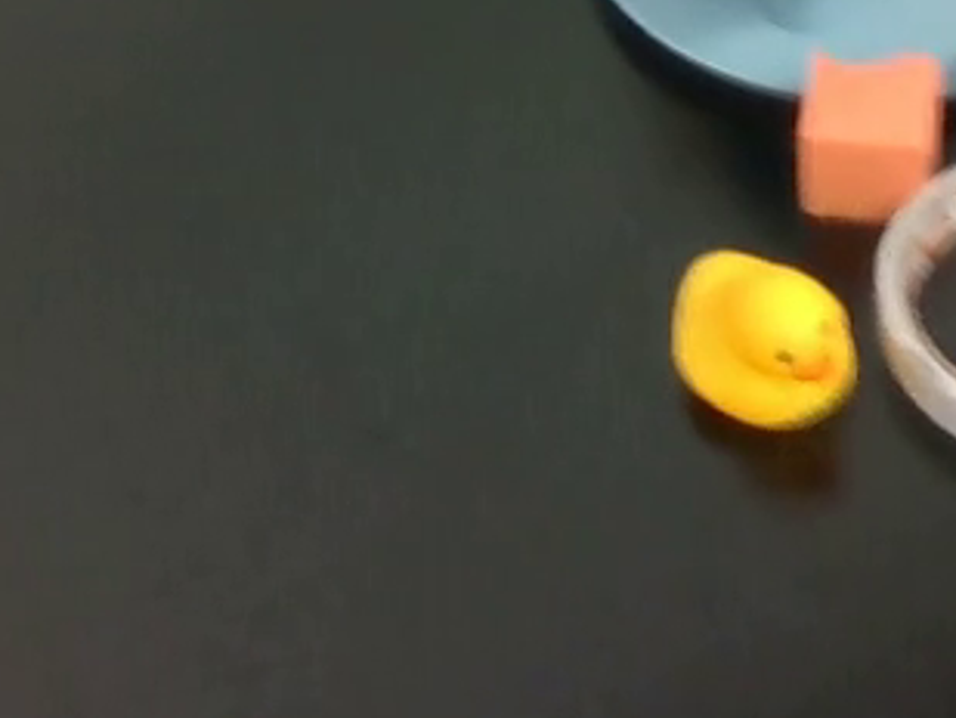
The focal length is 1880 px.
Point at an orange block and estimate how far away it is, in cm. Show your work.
Position in the image: (874, 116)
Edge pixels: (869, 63), (869, 221)
Apparent size = 221 - 63 = 158 px
Physical size ≈ 4.7 cm
Distance = focal length · physical size / apparent size = 1880 · 4.7 / 158 = 55.9 cm
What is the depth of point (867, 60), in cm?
60.2
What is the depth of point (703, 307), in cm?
52.3
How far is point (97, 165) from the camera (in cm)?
60.3
